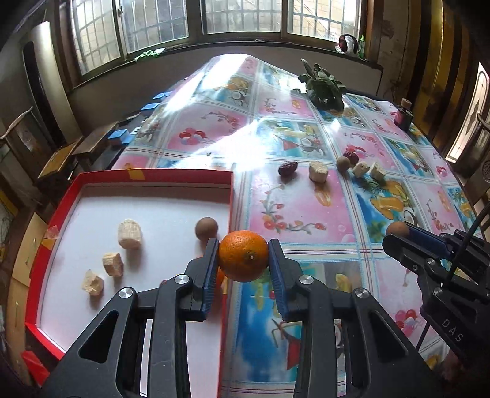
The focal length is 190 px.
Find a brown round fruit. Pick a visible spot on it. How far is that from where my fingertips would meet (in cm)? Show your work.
Where the fingertips would meet: pixel (242, 249), depth ≈ 13.1 cm
Brown round fruit: pixel (206, 227), depth ≈ 18.3 cm
Ahead = object depth - fingertip depth = 18.3 - 13.1 = 5.2 cm
Right of the fingertips ≈ -3.5 cm
Down from the fingertips ≈ -0.8 cm
Total distance = sqrt(ahead^2 + right^2 + down^2) = sqrt(5.2^2 + (-3.5)^2 + (-0.8)^2) = 6.3 cm
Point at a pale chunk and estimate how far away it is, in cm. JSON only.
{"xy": [130, 238], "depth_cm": 16.2}
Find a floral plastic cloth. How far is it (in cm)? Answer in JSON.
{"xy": [235, 115], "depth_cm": 35.5}
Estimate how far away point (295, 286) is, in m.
0.076
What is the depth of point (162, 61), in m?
0.978
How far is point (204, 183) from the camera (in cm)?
23.8
